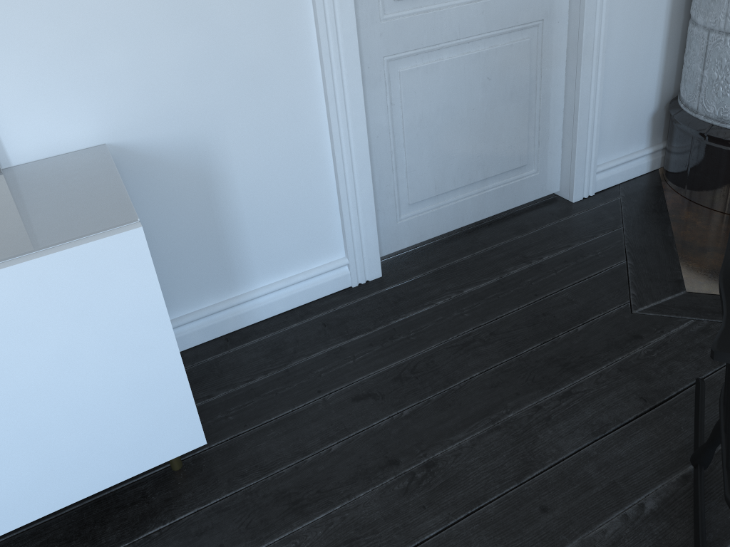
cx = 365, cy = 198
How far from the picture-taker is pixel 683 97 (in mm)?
2552

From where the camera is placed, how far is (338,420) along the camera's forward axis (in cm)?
171

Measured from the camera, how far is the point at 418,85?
216cm

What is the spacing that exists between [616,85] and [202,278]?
178cm

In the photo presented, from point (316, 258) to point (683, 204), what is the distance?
152cm

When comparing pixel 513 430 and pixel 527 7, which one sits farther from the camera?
pixel 527 7

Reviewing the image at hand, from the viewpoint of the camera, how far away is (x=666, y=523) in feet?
4.46

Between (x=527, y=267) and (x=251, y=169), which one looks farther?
(x=527, y=267)

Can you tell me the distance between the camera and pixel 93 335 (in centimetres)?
128

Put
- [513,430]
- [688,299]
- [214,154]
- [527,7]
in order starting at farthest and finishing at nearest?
[527,7]
[688,299]
[214,154]
[513,430]

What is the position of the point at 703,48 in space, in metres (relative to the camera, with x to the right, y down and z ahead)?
(1.27, -0.56, 2.36)

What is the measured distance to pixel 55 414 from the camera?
51.5 inches

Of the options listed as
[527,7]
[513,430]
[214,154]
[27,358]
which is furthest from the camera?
[527,7]

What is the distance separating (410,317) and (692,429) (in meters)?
0.85

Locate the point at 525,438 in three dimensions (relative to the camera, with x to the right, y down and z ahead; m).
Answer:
(0.41, 0.61, 1.59)

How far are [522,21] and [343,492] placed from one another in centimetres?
167

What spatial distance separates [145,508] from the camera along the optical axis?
59.8 inches

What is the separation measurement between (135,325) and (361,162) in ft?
3.17

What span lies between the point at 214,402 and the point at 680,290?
1515mm

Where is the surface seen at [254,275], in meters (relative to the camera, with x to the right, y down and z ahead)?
(-0.36, 0.25, 2.07)

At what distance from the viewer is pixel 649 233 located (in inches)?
93.7

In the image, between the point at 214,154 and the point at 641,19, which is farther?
the point at 641,19

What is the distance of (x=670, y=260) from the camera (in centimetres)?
221
